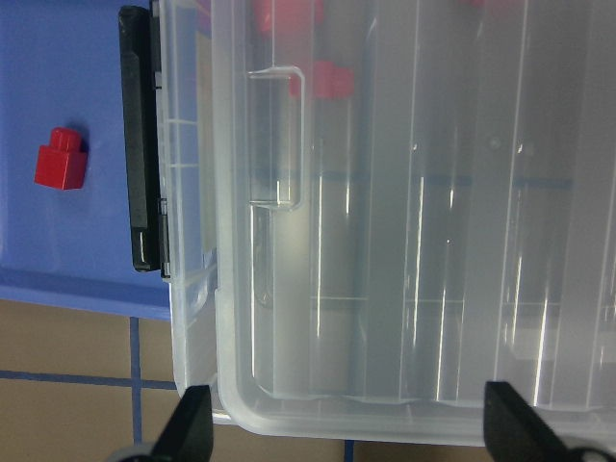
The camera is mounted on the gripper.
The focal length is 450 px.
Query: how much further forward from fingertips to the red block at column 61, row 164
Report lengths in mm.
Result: Around 279 mm to go.
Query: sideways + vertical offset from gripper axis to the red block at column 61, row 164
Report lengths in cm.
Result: You'd move 25.5 cm to the left and 9.3 cm up.
